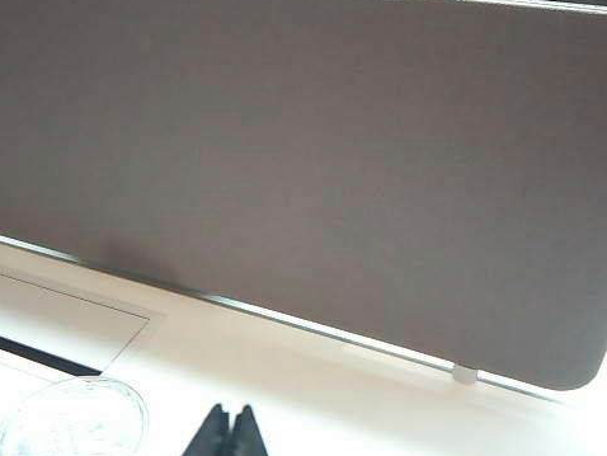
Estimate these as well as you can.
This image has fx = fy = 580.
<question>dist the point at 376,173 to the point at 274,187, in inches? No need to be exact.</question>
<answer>4 in</answer>
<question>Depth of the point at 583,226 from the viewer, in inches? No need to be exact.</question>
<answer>17 in</answer>
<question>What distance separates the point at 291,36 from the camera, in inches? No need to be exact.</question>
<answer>17 in</answer>
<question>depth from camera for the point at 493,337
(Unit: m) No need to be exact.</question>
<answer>0.52 m</answer>
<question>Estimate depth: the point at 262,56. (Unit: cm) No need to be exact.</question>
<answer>45 cm</answer>
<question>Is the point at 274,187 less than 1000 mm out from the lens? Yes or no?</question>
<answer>yes</answer>
